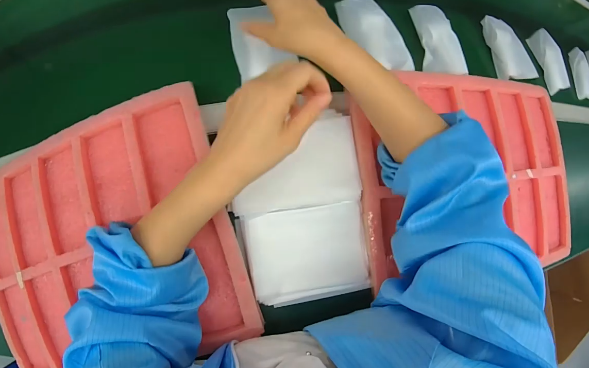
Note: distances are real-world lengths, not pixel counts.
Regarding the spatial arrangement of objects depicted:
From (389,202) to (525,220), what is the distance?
272mm

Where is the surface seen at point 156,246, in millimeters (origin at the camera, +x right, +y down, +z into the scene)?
(-130, 56, 271)

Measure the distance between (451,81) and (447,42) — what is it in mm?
75

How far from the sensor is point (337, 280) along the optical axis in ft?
1.279

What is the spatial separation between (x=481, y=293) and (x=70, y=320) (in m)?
0.382

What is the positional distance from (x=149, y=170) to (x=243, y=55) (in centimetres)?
19.5

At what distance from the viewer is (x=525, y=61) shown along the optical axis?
467 millimetres

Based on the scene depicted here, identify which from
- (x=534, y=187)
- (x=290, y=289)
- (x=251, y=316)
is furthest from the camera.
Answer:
(x=534, y=187)

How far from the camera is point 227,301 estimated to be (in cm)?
36.2

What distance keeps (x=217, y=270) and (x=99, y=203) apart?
181mm

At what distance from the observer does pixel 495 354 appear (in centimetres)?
16.4

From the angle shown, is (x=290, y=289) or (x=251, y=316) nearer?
(x=251, y=316)

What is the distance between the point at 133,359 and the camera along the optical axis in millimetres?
218

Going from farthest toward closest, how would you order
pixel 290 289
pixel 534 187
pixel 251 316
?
1. pixel 534 187
2. pixel 290 289
3. pixel 251 316

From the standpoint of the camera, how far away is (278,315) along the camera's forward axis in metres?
0.386

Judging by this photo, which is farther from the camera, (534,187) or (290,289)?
(534,187)

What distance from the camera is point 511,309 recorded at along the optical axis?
0.609 ft

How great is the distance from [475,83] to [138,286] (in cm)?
54.1

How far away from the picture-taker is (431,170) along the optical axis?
0.932 ft

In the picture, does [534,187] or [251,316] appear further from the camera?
[534,187]

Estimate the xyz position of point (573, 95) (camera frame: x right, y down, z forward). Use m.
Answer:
(0.683, -0.242, 0.531)

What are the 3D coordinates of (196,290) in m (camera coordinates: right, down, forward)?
(-0.109, 0.114, 0.321)

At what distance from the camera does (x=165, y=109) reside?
367 millimetres
